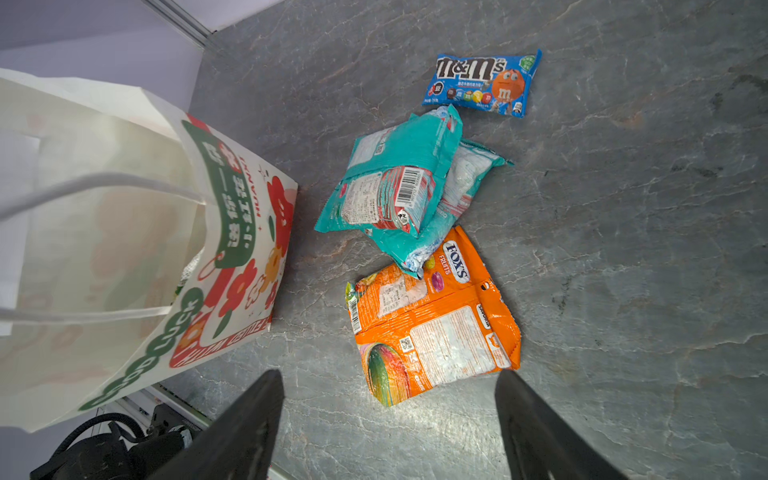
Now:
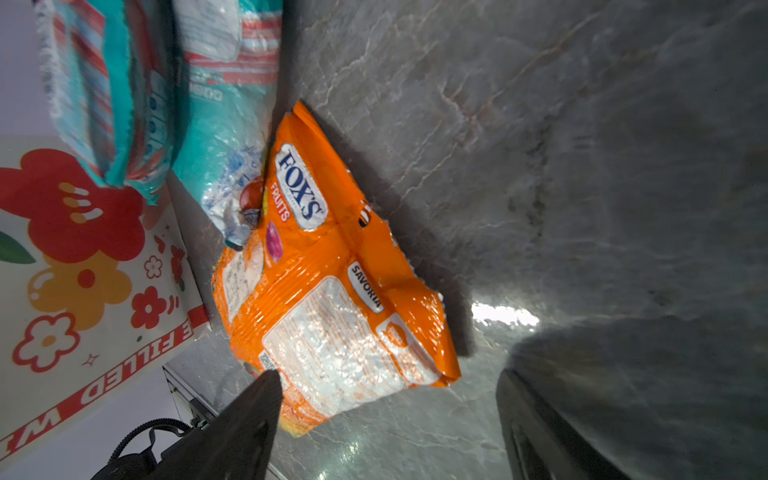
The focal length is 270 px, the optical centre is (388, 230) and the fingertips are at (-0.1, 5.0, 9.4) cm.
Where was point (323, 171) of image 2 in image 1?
[470, 259]
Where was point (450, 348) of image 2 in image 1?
[518, 352]
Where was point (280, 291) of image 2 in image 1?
[436, 306]
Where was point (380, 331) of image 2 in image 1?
[487, 337]
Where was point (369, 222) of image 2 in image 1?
[487, 288]
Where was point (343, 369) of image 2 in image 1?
[461, 353]
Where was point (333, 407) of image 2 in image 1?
[443, 376]
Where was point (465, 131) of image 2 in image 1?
[540, 269]
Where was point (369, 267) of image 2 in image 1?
[485, 308]
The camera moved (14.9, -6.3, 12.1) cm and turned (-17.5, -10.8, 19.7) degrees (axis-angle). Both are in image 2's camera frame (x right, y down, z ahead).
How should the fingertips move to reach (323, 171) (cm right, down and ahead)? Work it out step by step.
In image 1: (470, 259)
Lens distortion: small
With the camera's turn undone = (470, 259) rotated by (17.5, 10.8, -19.7) degrees = (523, 133)
Shift in x = 523 - 323 = 200 px
Pixels from centre = 523 - 388 = 135 px
Depth = (focal length · move right - pixels from centre · move ahead) / shift = (270 · 14.9 - 135 · 12.1) / 200 = (4023 - 1633.5) / 200 = 2389.5 / 200 = 11.9 cm
Right of the camera = (x - centre x) · depth / focal length = (323 - 388) · 11.9 / 270 = -2.9 cm
Down from the camera = (y - centre y) · depth / focal length = (171 - 230) · 11.9 / 270 = -2.6 cm
Offset = (right, down, depth) - fingertips = (-2.9, -2.6, 11.9) - (-0.1, 5.0, 9.4) = (-2.8, -7.6, 2.5) cm
If I closed now, would that point be between the fingertips? no
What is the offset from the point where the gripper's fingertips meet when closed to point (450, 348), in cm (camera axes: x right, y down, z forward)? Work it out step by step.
In image 1: (518, 352)
Lens distortion: small
With the camera's turn undone = (518, 352) rotated by (17.5, 10.8, -19.7) degrees = (599, 211)
Shift in x = 599 - 450 = 149 px
Pixels from centre = 599 - 388 = 211 px
Depth = (focal length · move right - pixels from centre · move ahead) / shift = (270 · 14.9 - 211 · 12.1) / 149 = (4023 - 2553.1) / 149 = 1469.9 / 149 = 9.9 cm
Right of the camera ≈ 2.3 cm
Down from the camera ≈ 4.0 cm
Offset = (right, down, depth) - fingertips = (2.3, 4.0, 9.9) - (-0.1, 5.0, 9.4) = (2.4, -1.0, 0.5) cm
If I closed now, would that point be between the fingertips? maybe
